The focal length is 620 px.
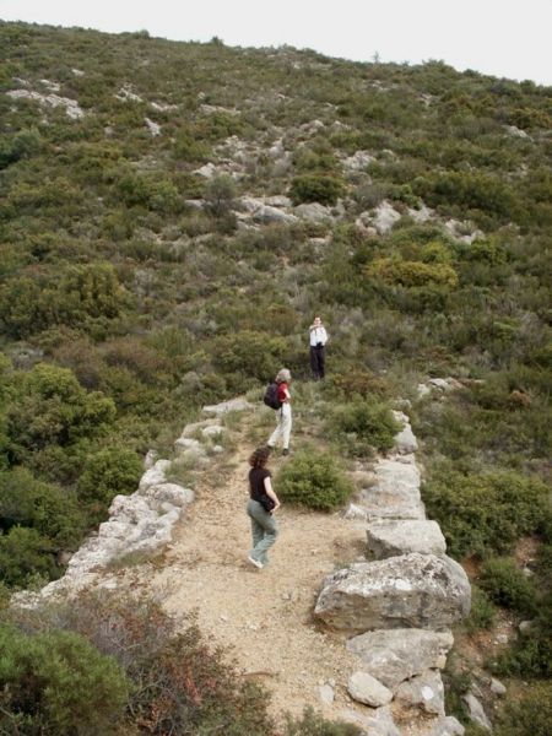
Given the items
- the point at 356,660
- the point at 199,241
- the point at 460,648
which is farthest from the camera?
the point at 199,241

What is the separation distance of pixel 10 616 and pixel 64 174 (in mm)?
20174

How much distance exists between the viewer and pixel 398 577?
6.20 meters

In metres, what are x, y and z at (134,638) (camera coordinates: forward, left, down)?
(4.97, 1.13, 2.16)

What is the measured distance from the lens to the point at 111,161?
75.5ft

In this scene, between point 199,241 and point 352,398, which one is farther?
point 199,241

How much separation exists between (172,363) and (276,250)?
745 cm

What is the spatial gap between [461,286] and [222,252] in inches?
281

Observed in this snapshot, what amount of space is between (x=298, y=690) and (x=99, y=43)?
40.2m

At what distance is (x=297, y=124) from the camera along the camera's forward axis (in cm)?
2830

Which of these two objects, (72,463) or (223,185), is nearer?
(72,463)

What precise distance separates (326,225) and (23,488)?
14.2m

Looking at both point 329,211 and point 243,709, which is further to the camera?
point 329,211

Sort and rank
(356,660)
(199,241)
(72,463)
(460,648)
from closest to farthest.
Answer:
(356,660) → (460,648) → (72,463) → (199,241)

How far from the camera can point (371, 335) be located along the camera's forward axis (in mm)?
14672

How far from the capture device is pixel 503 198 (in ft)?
71.4

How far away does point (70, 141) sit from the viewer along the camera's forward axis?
2488 centimetres

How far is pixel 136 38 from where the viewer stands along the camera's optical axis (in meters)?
40.8

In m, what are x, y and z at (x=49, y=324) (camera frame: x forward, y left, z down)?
(14.84, 5.40, -1.04)

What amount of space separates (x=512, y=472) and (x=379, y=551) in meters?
3.92

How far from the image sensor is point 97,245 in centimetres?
1842

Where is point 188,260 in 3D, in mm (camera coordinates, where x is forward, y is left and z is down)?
(18312, 2583, -3161)

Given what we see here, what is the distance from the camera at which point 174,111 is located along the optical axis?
93.5 ft
